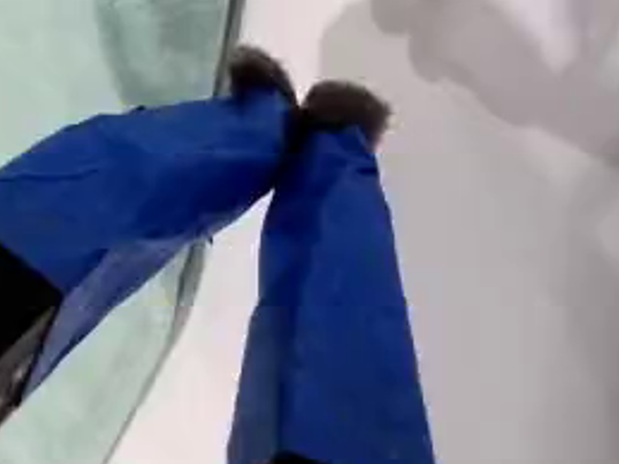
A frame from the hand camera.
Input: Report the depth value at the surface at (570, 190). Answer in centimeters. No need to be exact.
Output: Somewhere near 17 centimeters.
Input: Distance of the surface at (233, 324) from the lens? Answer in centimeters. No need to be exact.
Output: 23 centimeters.
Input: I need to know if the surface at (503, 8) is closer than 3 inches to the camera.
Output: no
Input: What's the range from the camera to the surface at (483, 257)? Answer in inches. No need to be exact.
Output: It's about 7 inches away.
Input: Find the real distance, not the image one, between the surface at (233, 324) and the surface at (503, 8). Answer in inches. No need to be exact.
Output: Best guess: 4 inches.
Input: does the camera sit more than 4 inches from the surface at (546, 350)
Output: yes
